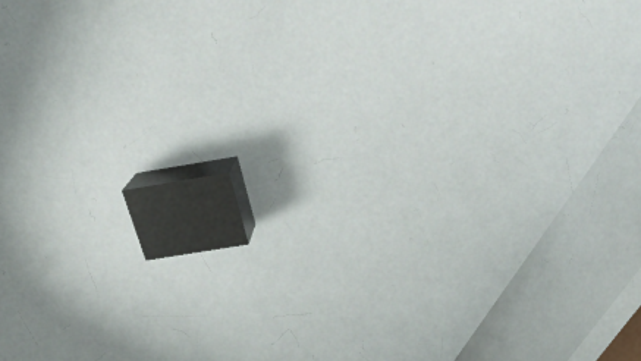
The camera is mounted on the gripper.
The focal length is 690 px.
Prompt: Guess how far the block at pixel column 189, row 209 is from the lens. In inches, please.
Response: Approx. 8 inches.

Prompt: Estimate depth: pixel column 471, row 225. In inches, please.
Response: Approx. 8 inches.

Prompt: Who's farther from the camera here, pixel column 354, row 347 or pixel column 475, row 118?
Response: Pixel column 354, row 347.

